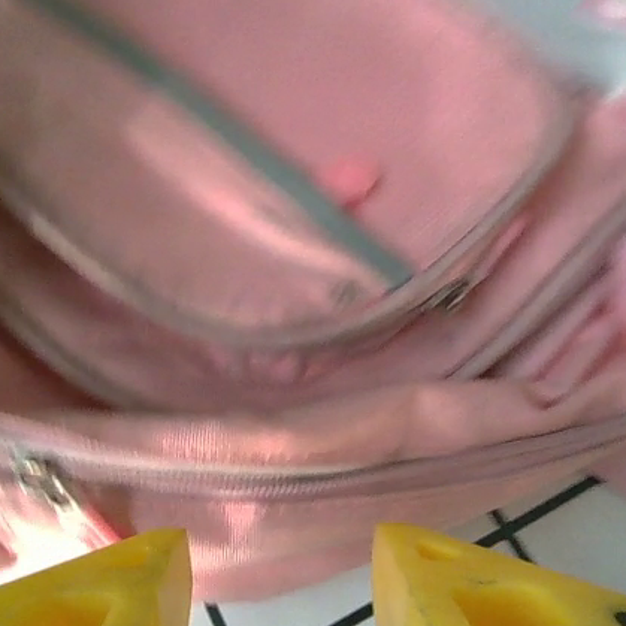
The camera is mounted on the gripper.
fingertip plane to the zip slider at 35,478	3.7 cm
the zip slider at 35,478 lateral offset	5.4 cm left
